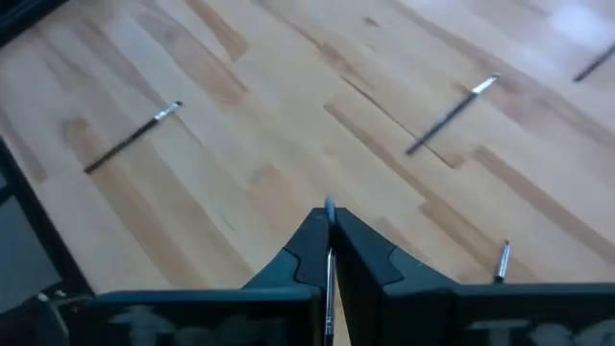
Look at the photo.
pixel 204,95 distance to camera (mm): 390
pixel 299,46 range from camera (mm): 398
true distance pixel 101,293 to pixel 47,14 (mm): 424
extra depth of pixel 187,79 over pixel 533,142 (mm): 75
distance camera to pixel 47,14 (mm): 466
pixel 101,293 camera range (mm): 330
measured depth of pixel 520,199 (mm): 310
